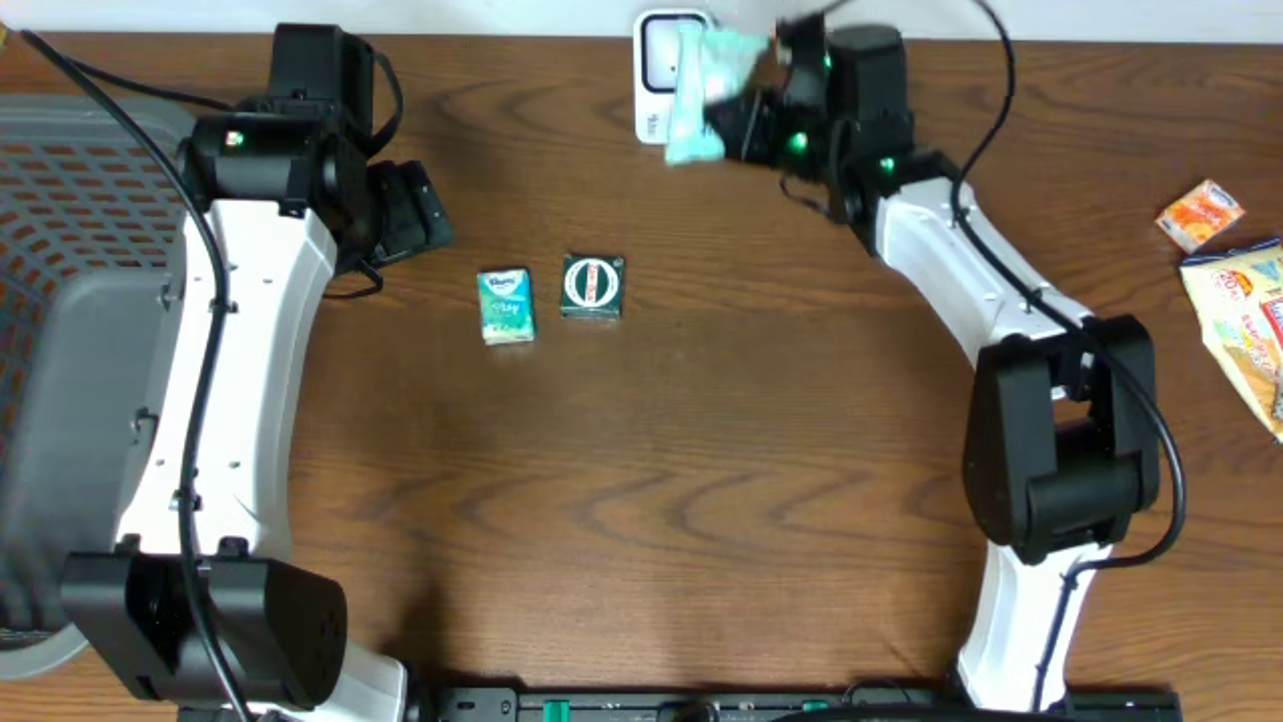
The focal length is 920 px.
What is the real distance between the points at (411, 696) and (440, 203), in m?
0.376
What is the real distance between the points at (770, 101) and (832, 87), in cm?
8.3
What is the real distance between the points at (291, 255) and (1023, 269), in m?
0.424
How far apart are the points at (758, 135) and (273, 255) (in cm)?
45.4
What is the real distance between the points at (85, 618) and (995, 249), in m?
0.534
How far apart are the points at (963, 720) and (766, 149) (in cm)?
48.7
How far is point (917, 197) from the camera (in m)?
0.634
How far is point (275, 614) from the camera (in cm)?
40.9
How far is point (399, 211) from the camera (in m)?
0.663
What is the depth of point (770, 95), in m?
0.773
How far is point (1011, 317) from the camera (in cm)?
52.9
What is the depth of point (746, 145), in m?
0.778
